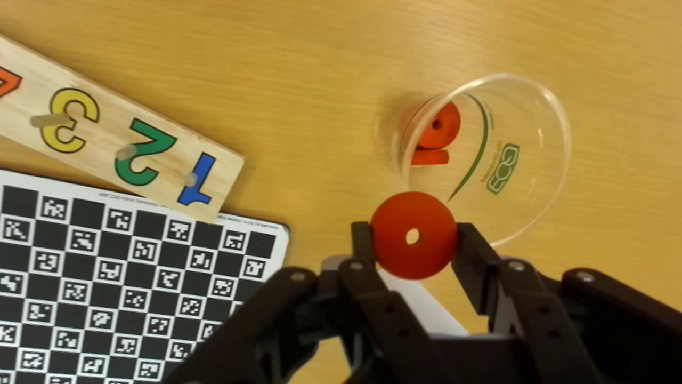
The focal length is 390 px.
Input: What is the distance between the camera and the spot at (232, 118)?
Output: The spot at (232, 118) lies at roughly 27.3 centimeters from the camera.
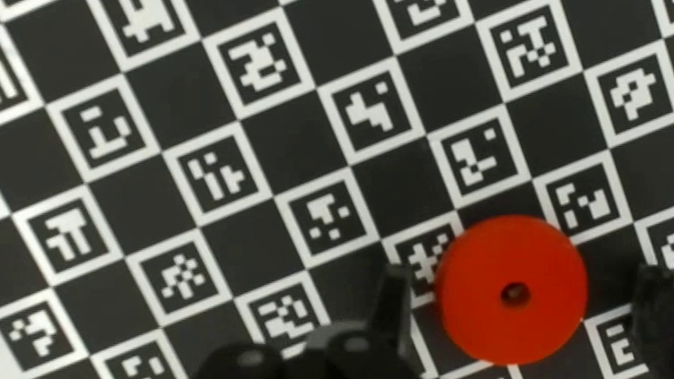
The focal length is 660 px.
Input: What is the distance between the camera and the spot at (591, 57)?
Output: The spot at (591, 57) lies at roughly 15.1 centimeters from the camera.
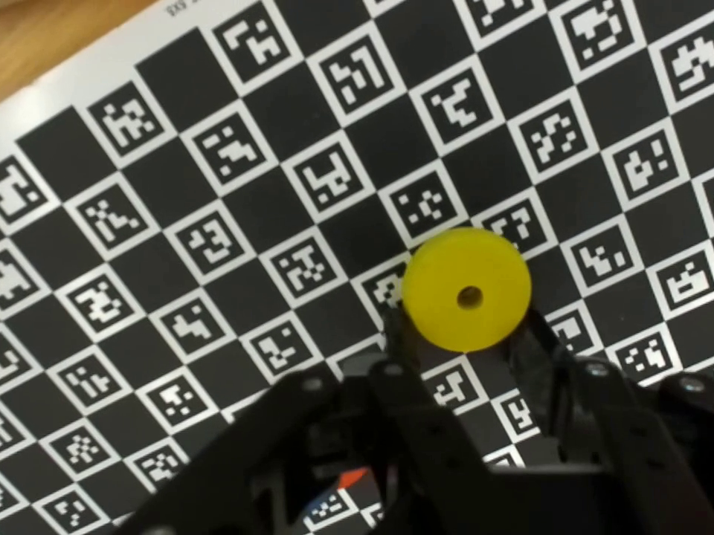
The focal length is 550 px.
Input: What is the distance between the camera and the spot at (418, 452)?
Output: The spot at (418, 452) lies at roughly 9.0 centimeters from the camera.
